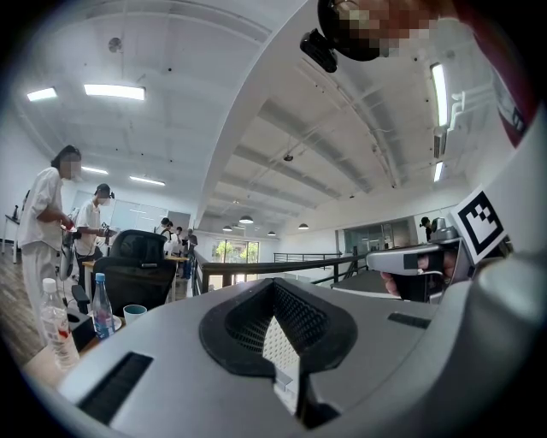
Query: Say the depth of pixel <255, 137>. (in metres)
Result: Its depth is about 2.876 m.
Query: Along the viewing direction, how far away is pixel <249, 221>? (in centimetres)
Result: 456.7 cm or so.
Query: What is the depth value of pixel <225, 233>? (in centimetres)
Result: The depth is 640.1 cm.
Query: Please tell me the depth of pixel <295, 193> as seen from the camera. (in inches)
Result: 229.8 in, roughly.
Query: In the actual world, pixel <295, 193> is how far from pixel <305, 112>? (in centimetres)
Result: Best guess: 389.4 cm.
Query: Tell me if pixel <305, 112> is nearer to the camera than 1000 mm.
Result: nope
